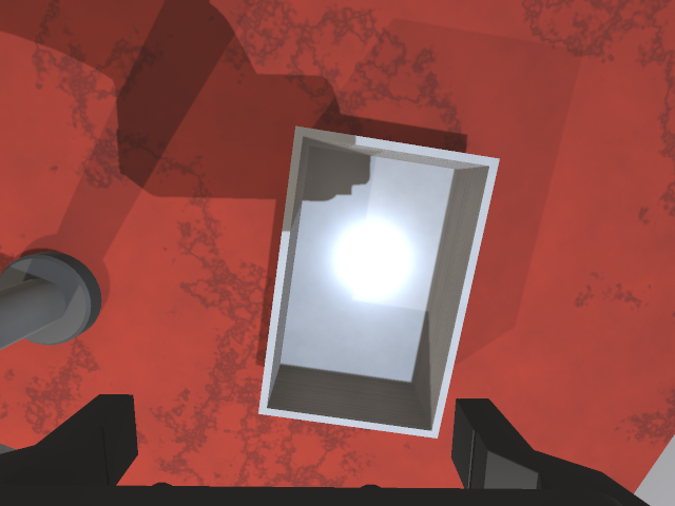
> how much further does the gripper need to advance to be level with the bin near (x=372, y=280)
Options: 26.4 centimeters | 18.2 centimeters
26.4 centimeters
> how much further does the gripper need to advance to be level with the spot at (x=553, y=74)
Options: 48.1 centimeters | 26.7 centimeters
26.7 centimeters
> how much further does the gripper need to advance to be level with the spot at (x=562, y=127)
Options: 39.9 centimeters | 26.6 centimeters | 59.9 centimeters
26.6 centimeters
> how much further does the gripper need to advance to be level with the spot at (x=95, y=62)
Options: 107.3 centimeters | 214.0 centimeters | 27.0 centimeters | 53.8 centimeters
27.0 centimeters
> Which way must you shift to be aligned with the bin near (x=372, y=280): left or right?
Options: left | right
right
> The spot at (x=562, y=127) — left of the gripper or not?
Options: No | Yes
No
